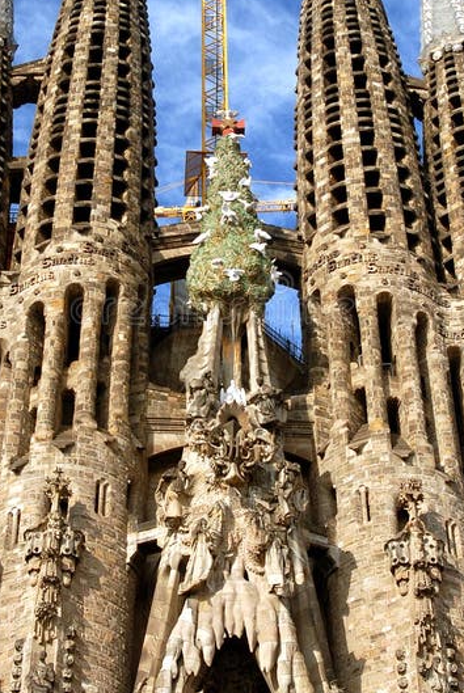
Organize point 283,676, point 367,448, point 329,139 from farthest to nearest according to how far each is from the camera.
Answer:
point 329,139 → point 367,448 → point 283,676

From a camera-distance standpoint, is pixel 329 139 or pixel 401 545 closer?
pixel 401 545

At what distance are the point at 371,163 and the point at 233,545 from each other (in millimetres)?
13469

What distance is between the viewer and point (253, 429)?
31865 millimetres

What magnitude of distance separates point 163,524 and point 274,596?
276 centimetres

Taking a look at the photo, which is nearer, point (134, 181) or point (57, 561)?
point (57, 561)

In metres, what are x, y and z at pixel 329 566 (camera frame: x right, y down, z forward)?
(1.97, 4.44, 32.85)

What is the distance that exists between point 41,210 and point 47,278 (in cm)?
268

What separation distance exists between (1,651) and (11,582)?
1.46m

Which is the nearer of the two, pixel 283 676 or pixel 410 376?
pixel 283 676

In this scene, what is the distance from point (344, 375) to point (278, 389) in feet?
9.19

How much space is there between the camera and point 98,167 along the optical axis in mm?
38644

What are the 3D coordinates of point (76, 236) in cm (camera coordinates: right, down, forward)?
(-354, -251, 3685)

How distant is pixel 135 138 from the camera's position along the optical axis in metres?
40.1

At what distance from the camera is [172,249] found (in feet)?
131

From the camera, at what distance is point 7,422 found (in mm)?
34027

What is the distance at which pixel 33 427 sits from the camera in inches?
1345

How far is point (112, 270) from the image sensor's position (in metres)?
36.6

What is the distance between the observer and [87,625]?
1201 inches

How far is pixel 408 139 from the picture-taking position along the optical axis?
40.8 metres

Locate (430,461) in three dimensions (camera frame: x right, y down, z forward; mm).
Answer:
(4113, 2387, 33685)

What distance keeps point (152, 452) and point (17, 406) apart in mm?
3087

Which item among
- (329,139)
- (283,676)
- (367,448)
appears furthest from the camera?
(329,139)
